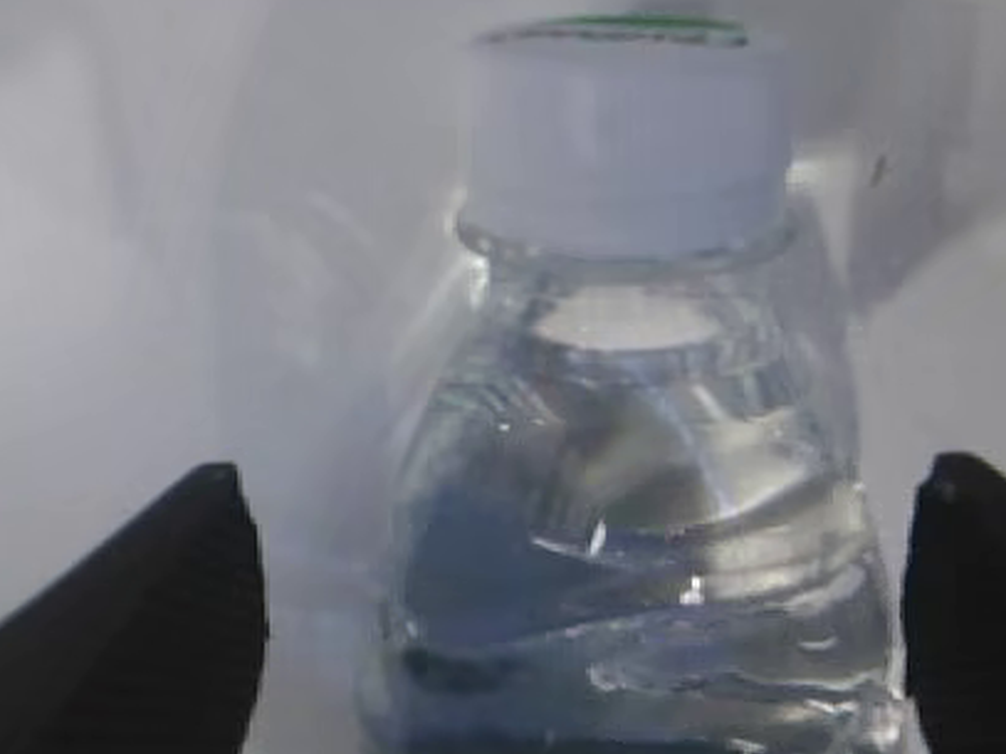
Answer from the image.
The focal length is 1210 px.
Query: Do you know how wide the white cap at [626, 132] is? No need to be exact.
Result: approximately 39 millimetres
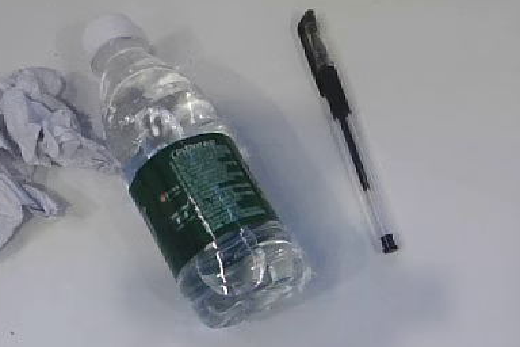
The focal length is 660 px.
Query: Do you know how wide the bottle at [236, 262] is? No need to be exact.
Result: approximately 58 millimetres
